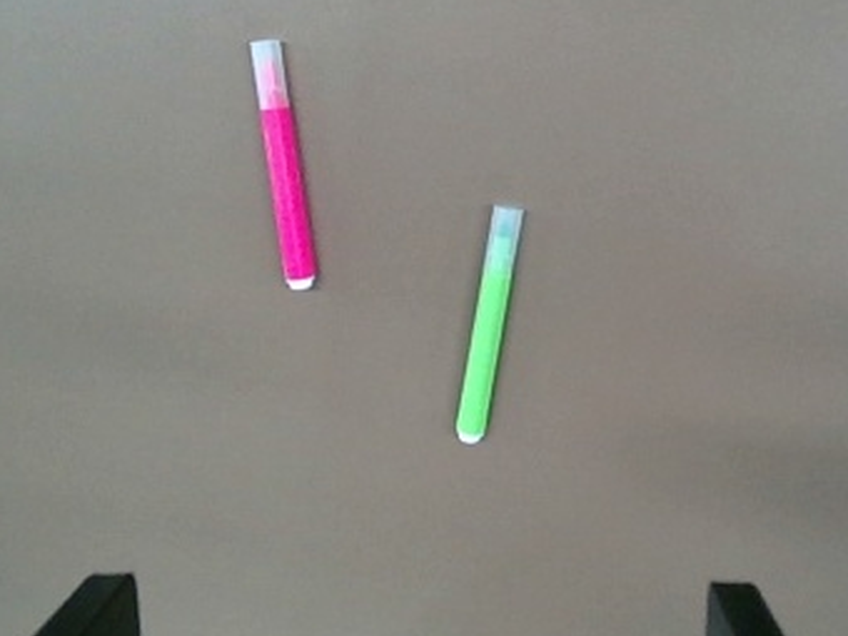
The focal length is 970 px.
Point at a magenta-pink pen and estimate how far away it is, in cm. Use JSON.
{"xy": [288, 198], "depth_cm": 51.1}
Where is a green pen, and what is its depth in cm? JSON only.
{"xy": [505, 218], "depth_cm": 51.1}
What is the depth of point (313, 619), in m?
0.572
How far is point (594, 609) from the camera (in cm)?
55.8
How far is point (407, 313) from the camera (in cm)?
53.0
